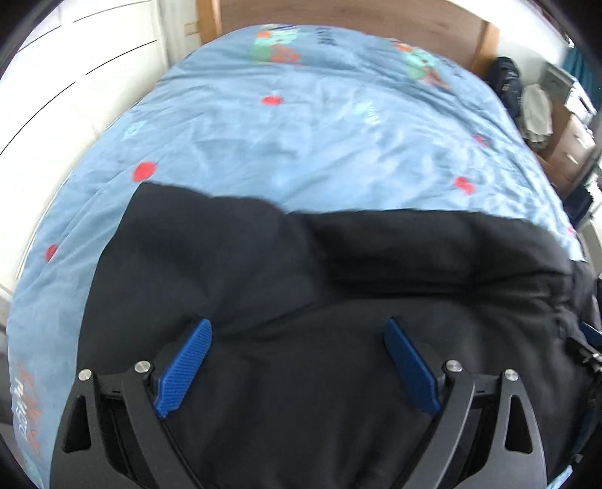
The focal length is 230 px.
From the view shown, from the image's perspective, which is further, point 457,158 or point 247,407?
point 457,158

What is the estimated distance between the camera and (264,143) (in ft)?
1.092

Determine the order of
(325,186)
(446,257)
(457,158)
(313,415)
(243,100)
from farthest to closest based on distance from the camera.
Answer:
(243,100) > (457,158) > (325,186) > (446,257) > (313,415)

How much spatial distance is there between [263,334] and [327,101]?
0.488 metres

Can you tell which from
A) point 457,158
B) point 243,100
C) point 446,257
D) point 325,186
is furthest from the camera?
point 243,100

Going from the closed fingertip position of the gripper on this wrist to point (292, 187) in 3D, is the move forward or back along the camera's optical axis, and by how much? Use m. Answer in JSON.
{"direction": "forward", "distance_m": 0.148}

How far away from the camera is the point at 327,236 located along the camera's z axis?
0.431 feet

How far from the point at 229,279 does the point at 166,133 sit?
1.414 ft

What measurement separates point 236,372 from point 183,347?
3.3cm

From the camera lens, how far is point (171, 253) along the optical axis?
120 mm

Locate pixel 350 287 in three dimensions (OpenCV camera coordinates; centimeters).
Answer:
(3.1, 2.0, 13.5)

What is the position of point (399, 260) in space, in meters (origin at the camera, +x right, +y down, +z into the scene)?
(0.057, 0.004, 0.122)

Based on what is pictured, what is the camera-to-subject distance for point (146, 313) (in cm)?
10.5

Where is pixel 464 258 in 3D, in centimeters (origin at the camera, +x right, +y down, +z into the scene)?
(10.1, 0.3, 11.5)

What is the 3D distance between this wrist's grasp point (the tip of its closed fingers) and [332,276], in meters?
0.030

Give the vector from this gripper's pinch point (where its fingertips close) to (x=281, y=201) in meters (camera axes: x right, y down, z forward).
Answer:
(-0.019, -0.095, 0.134)

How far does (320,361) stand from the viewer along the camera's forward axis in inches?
4.14

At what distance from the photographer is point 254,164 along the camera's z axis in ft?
1.001

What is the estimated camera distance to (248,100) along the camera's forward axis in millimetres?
427

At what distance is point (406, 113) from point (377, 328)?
0.519 m

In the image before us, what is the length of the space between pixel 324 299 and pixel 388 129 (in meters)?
0.395

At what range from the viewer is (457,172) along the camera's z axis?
0.331m

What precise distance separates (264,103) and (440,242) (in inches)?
18.07

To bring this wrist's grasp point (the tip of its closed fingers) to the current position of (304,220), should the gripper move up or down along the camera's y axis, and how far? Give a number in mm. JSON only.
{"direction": "up", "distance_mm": 55}

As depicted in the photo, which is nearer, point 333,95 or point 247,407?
point 247,407

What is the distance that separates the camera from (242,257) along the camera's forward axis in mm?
124

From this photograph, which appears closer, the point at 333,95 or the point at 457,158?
the point at 457,158
